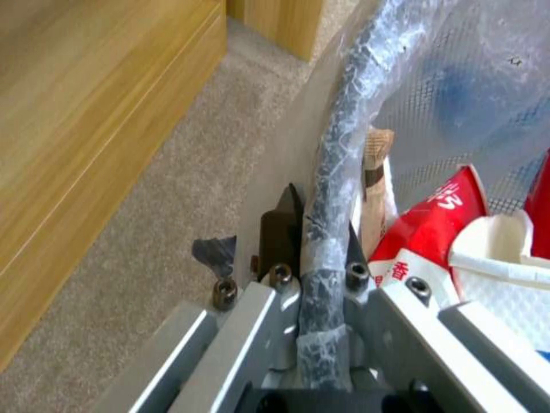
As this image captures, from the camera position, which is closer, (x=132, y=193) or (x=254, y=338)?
(x=254, y=338)

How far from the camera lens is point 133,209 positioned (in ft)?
1.37

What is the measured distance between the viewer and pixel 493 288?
0.15 metres

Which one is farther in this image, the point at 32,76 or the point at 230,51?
the point at 230,51

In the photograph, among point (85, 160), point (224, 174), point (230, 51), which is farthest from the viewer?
point (230, 51)

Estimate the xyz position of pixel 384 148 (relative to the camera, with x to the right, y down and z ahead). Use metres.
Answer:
(0.065, -0.027, 0.164)

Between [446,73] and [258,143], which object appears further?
[258,143]

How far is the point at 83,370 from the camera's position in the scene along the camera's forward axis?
1.100ft

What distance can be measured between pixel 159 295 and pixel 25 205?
0.17 metres

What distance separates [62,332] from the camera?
34.6cm

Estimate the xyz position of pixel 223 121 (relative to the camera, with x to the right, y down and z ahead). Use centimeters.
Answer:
(-8.9, -11.7, 50.0)

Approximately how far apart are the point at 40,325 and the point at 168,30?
35.8cm

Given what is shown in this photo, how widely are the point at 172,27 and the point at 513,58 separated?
440 millimetres

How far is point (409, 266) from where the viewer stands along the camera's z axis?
170 millimetres

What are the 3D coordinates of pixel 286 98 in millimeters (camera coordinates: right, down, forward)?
(25, -160, 544)

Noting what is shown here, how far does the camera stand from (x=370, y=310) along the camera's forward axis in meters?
0.09

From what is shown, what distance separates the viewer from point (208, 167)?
1.512ft

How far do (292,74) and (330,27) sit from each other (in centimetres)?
23.6

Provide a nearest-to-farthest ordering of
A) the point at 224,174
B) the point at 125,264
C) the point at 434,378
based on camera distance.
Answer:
the point at 434,378
the point at 125,264
the point at 224,174

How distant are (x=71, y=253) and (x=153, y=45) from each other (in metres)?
0.25

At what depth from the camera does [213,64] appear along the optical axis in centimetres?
53.1

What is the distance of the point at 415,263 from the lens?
0.17 metres
